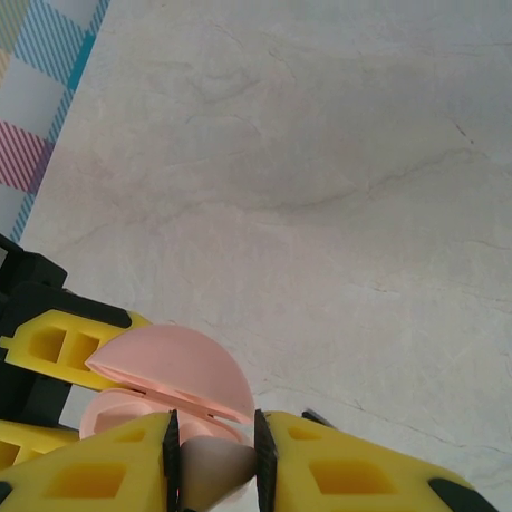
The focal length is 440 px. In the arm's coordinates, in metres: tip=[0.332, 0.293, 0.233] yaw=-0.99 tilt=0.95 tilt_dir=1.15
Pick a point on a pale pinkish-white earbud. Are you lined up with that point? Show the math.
Pale pinkish-white earbud: pixel (215, 463)
Spot straight below the gripper: (217, 434)
Error right in the picture ≈ 0.002 m
Error up in the picture ≈ -0.005 m
Picture right, in the arm's axes = (cos(yaw), sin(yaw)) = (cos(-0.99), sin(-0.99)) = (0.549, -0.836)
Picture up, in the arm's axes = (-sin(yaw), cos(yaw)) = (0.836, 0.549)
Move = error right × picture right + error up × picture up = 0.002 × (0.549, -0.836) + (-0.005) × (0.836, 0.549) = (-0.003, -0.004) m
Target = tip + move = (0.332, 0.293) + (-0.003, -0.004) = (0.329, 0.289) m
Length of the move = √((-0.003)² + (-0.004)²) = 0.005 m
Lined up (within 0.02 m)? 0.005 < 0.02, so yes
